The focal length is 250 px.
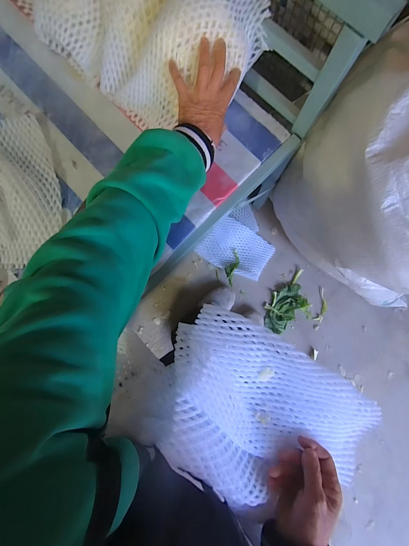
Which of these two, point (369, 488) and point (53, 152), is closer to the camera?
point (53, 152)

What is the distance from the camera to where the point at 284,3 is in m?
0.765

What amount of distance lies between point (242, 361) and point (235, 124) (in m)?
0.437

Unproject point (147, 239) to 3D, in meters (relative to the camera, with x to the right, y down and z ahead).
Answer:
(-0.068, -0.040, 0.296)

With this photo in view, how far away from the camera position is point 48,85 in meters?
0.497

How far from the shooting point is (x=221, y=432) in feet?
0.988

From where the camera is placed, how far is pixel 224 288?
0.832 m

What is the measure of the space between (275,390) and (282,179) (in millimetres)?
513

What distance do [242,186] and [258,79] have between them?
213 mm

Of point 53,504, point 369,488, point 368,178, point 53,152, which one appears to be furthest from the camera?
point 369,488

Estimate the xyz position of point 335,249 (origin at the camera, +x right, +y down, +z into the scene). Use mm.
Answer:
(274, -49, 523)

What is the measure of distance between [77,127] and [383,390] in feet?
3.669

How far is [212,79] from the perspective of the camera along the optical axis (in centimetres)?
37.1

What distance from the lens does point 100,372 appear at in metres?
0.198

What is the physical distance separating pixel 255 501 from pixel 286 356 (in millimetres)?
172

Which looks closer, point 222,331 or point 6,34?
point 222,331

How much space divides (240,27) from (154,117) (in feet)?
0.601

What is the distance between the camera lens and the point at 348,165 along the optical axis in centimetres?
39.4

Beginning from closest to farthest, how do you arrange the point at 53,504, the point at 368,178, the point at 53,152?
1. the point at 53,504
2. the point at 368,178
3. the point at 53,152

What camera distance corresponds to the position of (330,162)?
0.422m

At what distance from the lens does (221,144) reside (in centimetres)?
48.5

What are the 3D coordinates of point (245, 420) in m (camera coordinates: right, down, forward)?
(0.054, 0.193, 0.327)
